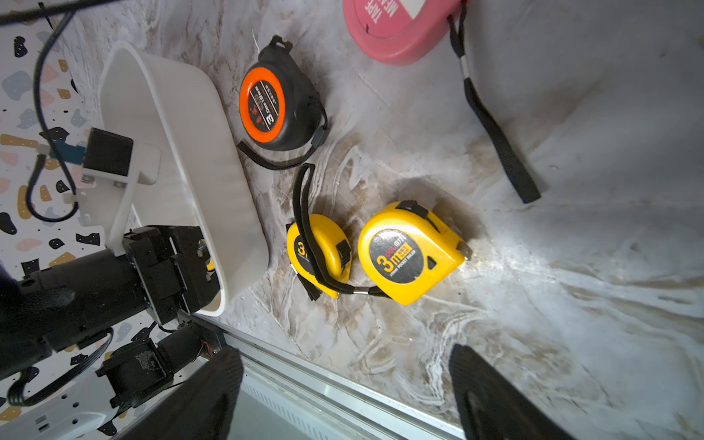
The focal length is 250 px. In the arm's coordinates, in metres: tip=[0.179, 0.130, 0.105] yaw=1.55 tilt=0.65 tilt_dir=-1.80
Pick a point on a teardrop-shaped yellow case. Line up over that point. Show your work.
Teardrop-shaped yellow case: pixel (403, 255)
Spot straight below the gripper: (417, 276)
Error right in the picture ≈ -0.008 m
Error up in the picture ≈ 0.012 m
Picture right, in the arm's axes = (cos(yaw), sin(yaw)) = (cos(1.55), sin(1.55)) = (0.021, 1.000)
Picture up, in the arm's axes = (-sin(yaw), cos(yaw)) = (-1.000, 0.021)
Move = error right · picture right + error up · picture up = -0.008 · (0.021, 1.000) + 0.012 · (-1.000, 0.021) = (-0.012, -0.008) m
Target = tip + move = (0.179, 0.130) + (-0.012, -0.008) = (0.167, 0.122) m
Length of the move = √((-0.012)² + (-0.008)²) = 0.014 m
Lined up before the move (within 0.02 m)? 0.014 < 0.02, so yes
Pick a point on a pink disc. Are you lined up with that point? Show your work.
Pink disc: pixel (396, 34)
Spot straight below the gripper: (417, 276)
Error right in the picture ≈ -0.023 m
Error up in the picture ≈ 0.120 m
Picture right, in the arm's axes = (cos(yaw), sin(yaw)) = (cos(1.55), sin(1.55)) = (0.021, 1.000)
Picture up, in the arm's axes = (-sin(yaw), cos(yaw)) = (-1.000, 0.021)
Move = error right · picture right + error up · picture up = -0.023 · (0.021, 1.000) + 0.120 · (-1.000, 0.021) = (-0.120, -0.020) m
Target = tip + move = (0.179, 0.130) + (-0.120, -0.020) = (0.059, 0.110) m
Length of the move = √((-0.120)² + (-0.020)²) = 0.122 m
Lined up (within 0.02 m)? 0.122 ≥ 0.02, so no
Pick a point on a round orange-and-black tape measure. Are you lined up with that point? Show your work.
Round orange-and-black tape measure: pixel (274, 106)
Spot straight below the gripper: (417, 276)
Error right in the picture ≈ -0.101 m
Error up in the picture ≈ 0.090 m
Picture right, in the arm's axes = (cos(yaw), sin(yaw)) = (cos(1.55), sin(1.55)) = (0.021, 1.000)
Picture up, in the arm's axes = (-sin(yaw), cos(yaw)) = (-1.000, 0.021)
Move = error right · picture right + error up · picture up = -0.101 · (0.021, 1.000) + 0.090 · (-1.000, 0.021) = (-0.092, -0.099) m
Target = tip + move = (0.179, 0.130) + (-0.092, -0.099) = (0.087, 0.031) m
Length of the move = √((-0.092)² + (-0.099)²) = 0.135 m
Lined up (within 0.02 m)? 0.135 ≥ 0.02, so no
